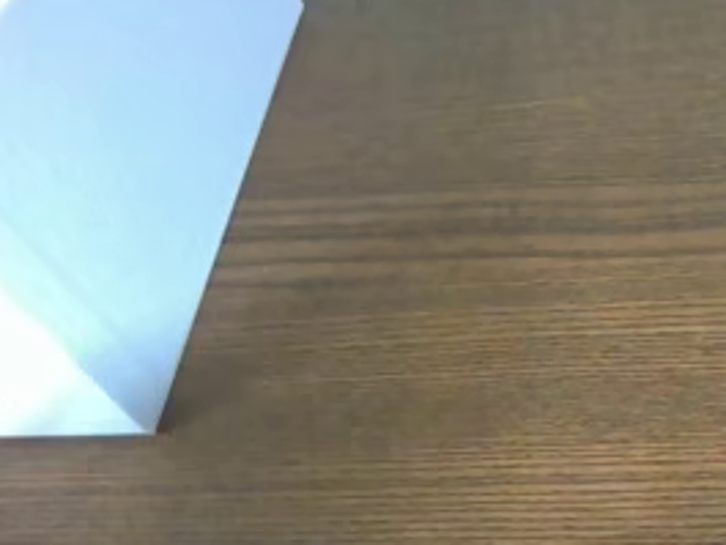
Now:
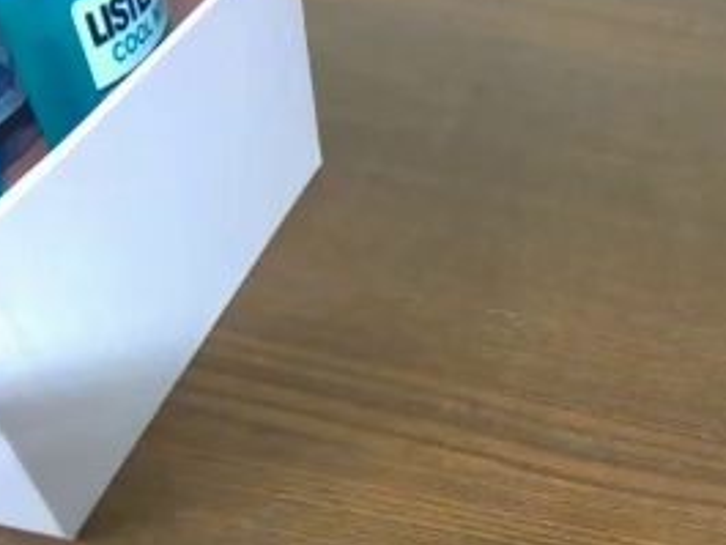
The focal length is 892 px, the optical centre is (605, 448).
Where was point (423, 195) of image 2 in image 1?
[414, 9]
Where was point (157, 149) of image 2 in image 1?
[102, 8]
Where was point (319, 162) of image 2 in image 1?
[300, 7]
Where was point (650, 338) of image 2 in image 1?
[687, 87]
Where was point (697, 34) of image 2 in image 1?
out of view
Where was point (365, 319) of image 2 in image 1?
[383, 151]
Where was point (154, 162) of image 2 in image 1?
[104, 24]
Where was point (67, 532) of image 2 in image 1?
[148, 428]
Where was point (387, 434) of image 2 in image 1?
[430, 258]
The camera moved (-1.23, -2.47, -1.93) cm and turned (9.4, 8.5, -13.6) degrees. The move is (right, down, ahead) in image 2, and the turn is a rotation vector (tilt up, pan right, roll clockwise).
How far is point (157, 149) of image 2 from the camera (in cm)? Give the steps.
In image 1: (102, 8)
Lens distortion: too large to triangulate
Depth by eye ≈ 24.0 cm
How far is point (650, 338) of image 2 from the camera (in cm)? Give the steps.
In image 1: (687, 87)
Lens distortion: small
Corrected for the turn = (687, 87) rotated by (-9.4, -8.5, 13.6) degrees = (616, 261)
Disparity in y = 261 - 338 = -77 px
Pixels from centre = 261 - 448 = -187 px
Depth = (focal length × move down - pixels from centre × move ahead) / disparity = (892 × (-2.47) - (-187) × (-1.93)) / (-77) = (-2203.24 - 360.91) / (-77) = -2564.15 / (-77) = 33.3 cm
